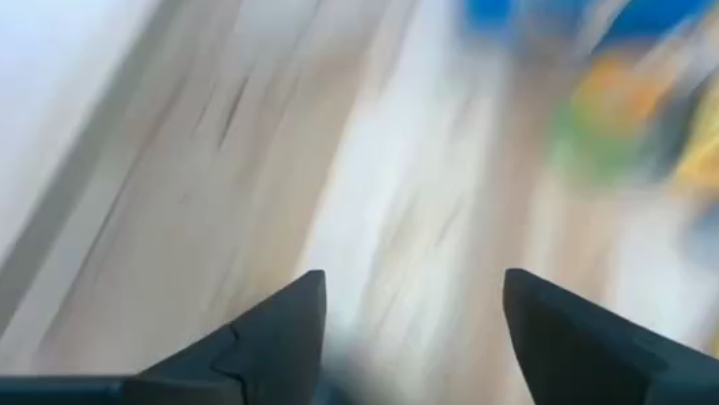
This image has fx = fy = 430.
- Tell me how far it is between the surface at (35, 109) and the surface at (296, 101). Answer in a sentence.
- The Euclidean distance from the surface at (35, 109) to the surface at (296, 101) measures 19.4 centimeters.
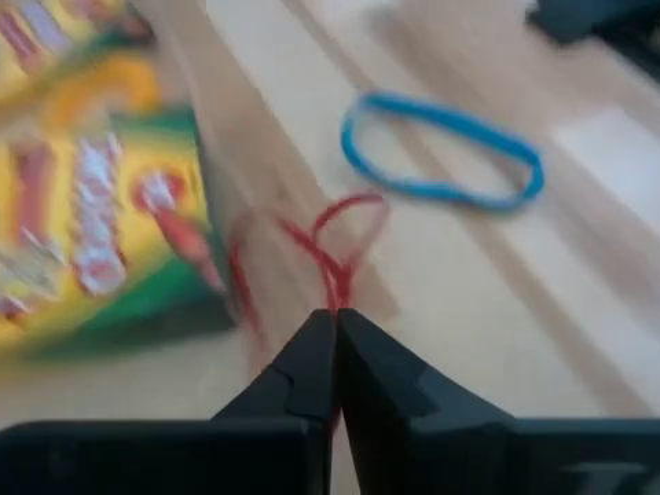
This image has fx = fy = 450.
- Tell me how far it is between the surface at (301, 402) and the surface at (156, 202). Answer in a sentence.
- The Euclidean distance from the surface at (301, 402) to the surface at (156, 202) measures 8.4 centimeters.
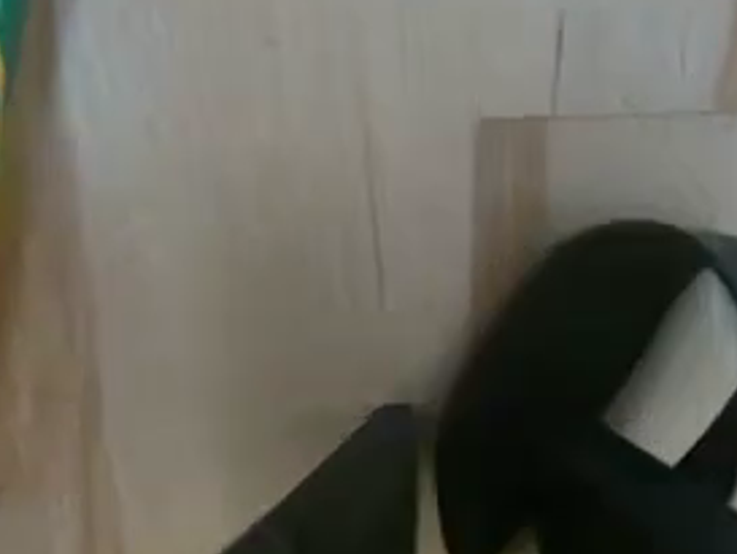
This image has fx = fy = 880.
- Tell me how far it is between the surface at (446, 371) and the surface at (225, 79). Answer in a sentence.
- The Euclidean distance from the surface at (446, 371) to the surface at (225, 79) measures 4.3 centimeters.
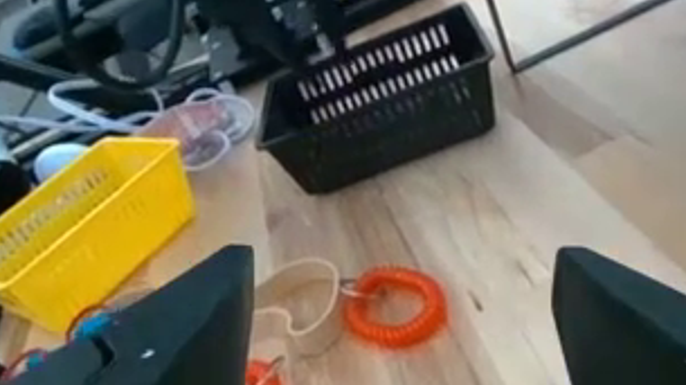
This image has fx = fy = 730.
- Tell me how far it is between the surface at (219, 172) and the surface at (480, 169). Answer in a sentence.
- The Euclidean distance from the surface at (219, 172) to the surface at (480, 169) measures 23.8 centimeters.
